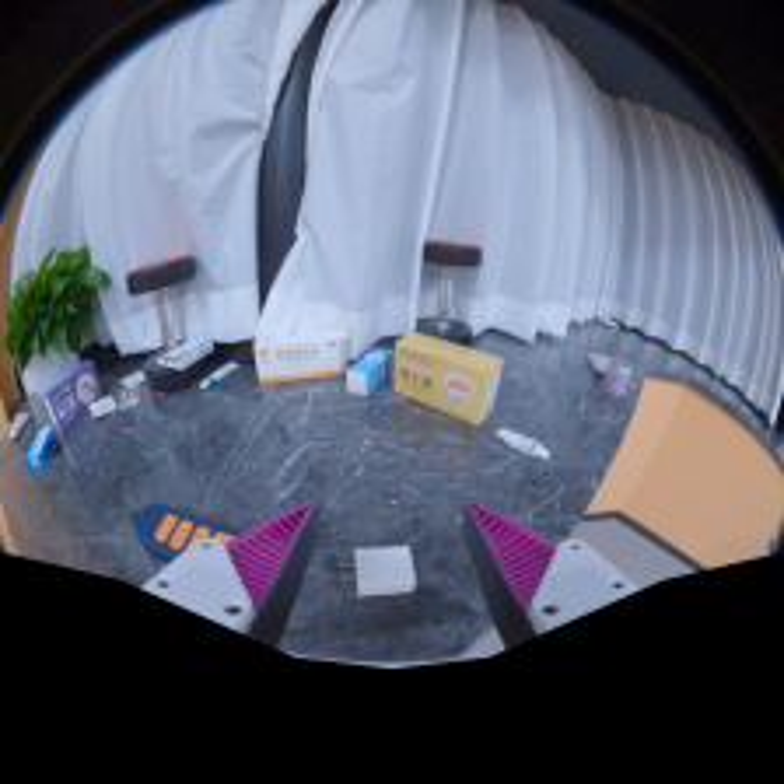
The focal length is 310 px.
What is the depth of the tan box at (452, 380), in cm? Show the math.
Actual size ≈ 17.0 cm
Edge pixels: (398, 362), (495, 394)
Size in pixels = sqrt((495 - 398)^2 + (394 - 362)^2) = 102 px
Distance from the camera = focal length * actual size / size in pixels = 310 * 17.0 / 102 = 51.7 cm
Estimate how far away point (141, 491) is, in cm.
29.3
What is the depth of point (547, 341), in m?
0.903
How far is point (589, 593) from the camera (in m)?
0.062
